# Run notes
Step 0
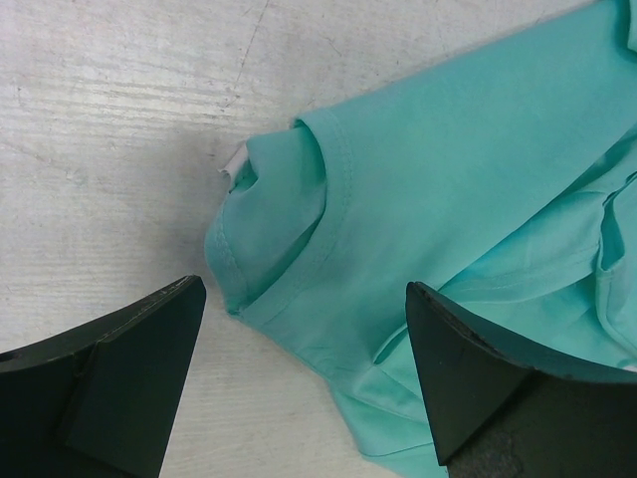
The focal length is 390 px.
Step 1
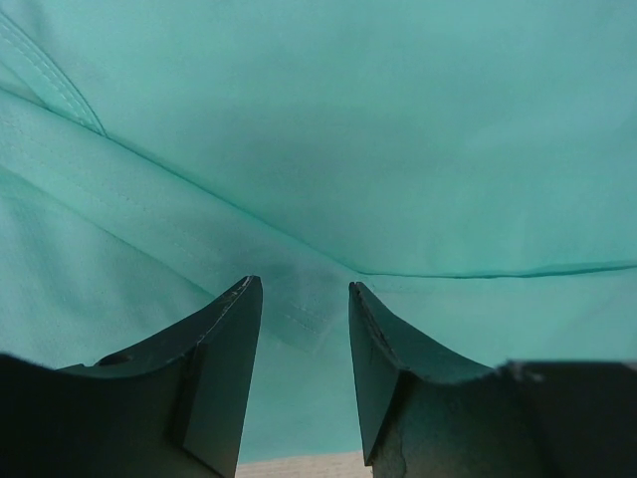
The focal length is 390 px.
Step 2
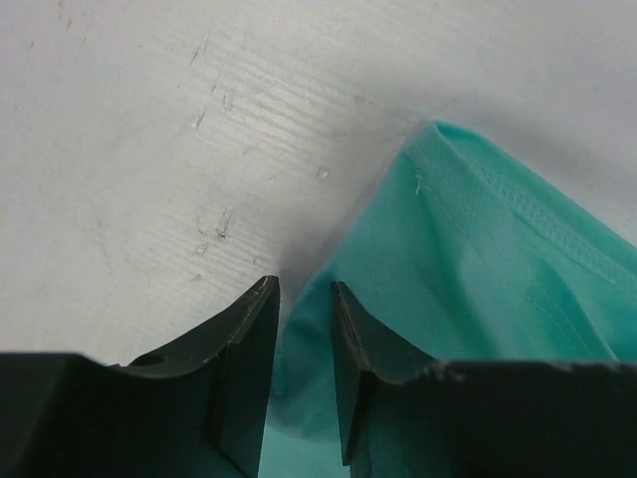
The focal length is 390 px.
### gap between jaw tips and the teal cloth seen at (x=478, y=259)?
66 mm

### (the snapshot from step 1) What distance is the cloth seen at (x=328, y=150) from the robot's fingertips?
68 mm

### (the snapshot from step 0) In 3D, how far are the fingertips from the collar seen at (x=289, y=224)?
40 mm

